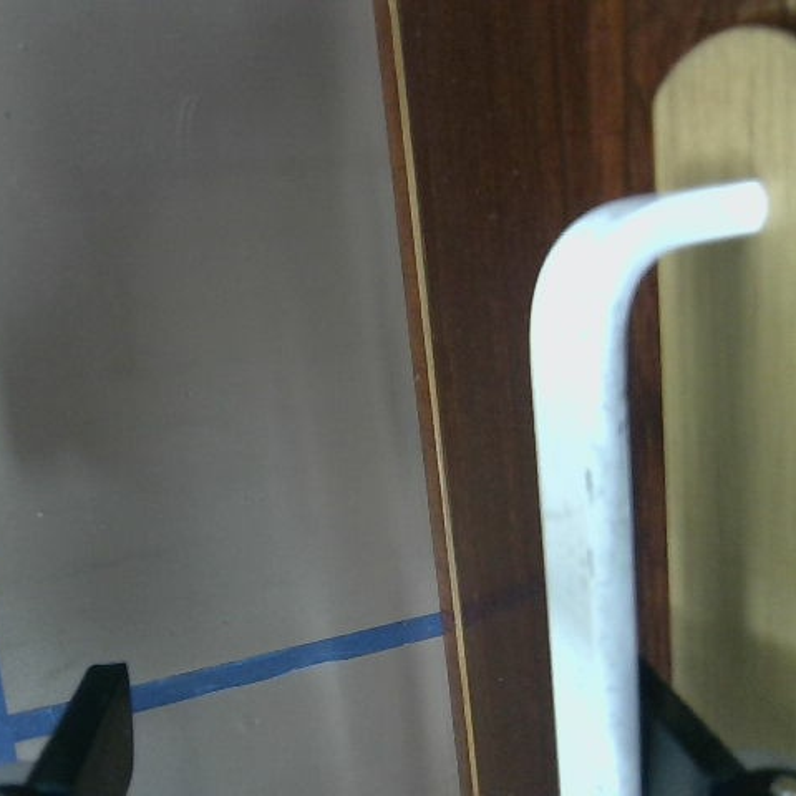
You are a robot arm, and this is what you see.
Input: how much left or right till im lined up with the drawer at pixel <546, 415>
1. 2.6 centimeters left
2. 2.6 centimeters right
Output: 2. 2.6 centimeters right
